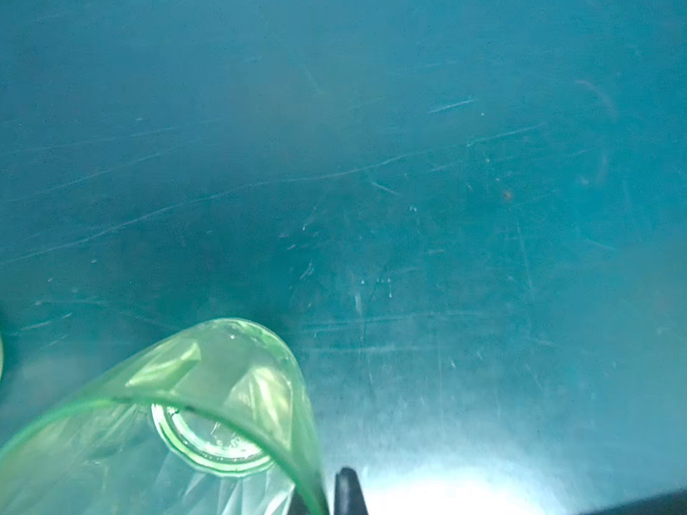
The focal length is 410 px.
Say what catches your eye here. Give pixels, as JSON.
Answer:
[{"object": "green glass", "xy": [148, 474]}]

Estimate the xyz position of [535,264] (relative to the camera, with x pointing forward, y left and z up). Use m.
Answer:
(0.178, -0.080, -0.003)

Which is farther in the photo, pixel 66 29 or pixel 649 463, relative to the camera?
pixel 649 463

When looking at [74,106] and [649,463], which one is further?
[649,463]

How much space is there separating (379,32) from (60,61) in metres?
0.131

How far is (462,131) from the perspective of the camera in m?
0.176

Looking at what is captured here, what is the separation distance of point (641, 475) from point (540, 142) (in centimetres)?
13.8

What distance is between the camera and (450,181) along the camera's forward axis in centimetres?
17.5

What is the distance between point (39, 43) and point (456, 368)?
8.35 inches

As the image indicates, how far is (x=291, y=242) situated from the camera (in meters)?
0.170

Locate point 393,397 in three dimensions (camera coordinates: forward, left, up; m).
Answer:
(0.174, -0.020, -0.055)

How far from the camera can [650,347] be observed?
7.20 inches

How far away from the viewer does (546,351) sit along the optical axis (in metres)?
0.179

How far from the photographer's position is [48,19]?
6.33 inches

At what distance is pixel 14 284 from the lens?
0.160 meters

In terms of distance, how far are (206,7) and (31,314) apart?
5.39 inches

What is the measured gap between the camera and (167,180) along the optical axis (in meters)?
0.165
